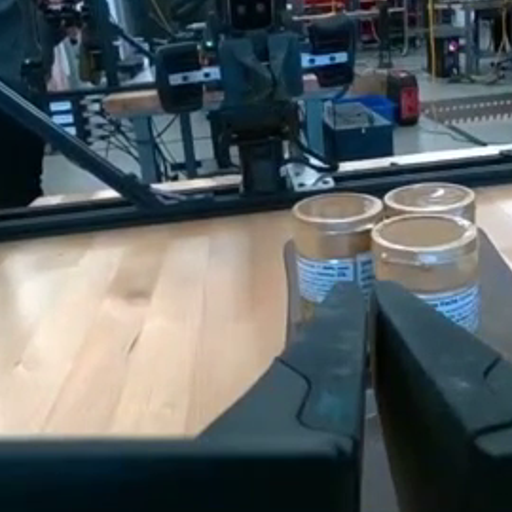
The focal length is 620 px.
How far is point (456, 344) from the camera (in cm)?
8.0
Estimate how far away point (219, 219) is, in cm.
73.2
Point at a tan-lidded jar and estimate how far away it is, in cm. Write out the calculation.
Pixel: (423, 243)
Opposite edges: (376, 273), (478, 273)
Span in pixels = 478 − 376 = 102 px
Real span ≈ 5.5 cm
Distance from the camera = focal length × real span ÷ span in pixels = 620 × 5.5 ÷ 102 = 33.4 cm
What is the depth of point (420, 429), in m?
0.078
